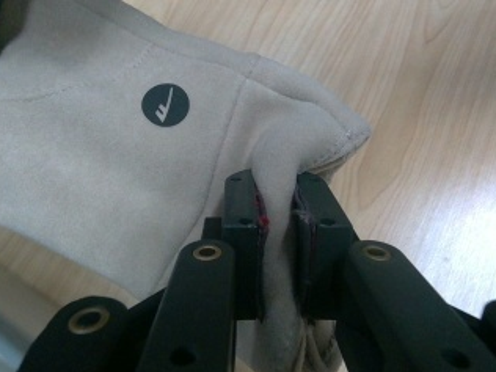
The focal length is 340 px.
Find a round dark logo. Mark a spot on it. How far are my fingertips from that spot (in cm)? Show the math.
Where the fingertips would meet: pixel (271, 208), depth ≈ 11.2 cm
Round dark logo: pixel (165, 105), depth ≈ 15.9 cm
Forward = object depth − fingertip depth = 15.9 − 11.2 = 4.7 cm
Right of the fingertips ≈ -4.5 cm
Down from the fingertips ≈ -4.5 cm
Distance = √(forward² + right² + down²) = √(4.7² + (-4.5)² + (-4.5)²) = 7.9 cm
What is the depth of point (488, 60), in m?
0.215
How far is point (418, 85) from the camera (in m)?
0.220
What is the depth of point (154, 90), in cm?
16.1
